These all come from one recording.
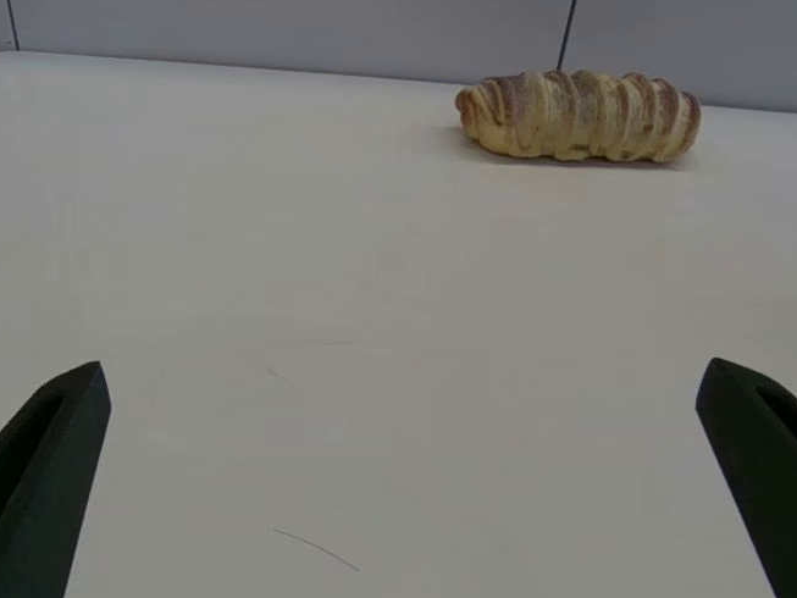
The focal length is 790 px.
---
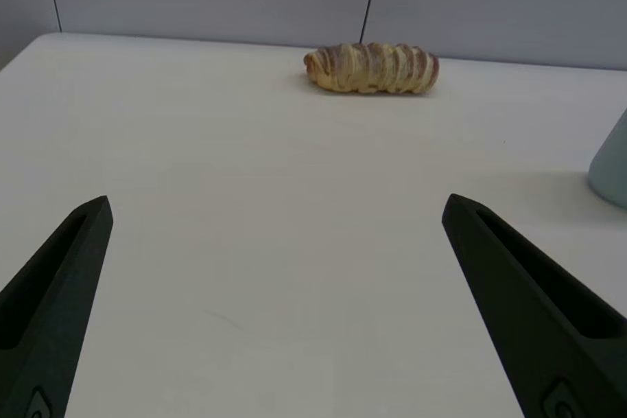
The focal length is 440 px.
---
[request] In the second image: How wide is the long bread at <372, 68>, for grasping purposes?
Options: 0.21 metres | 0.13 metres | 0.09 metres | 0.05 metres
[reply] 0.05 metres
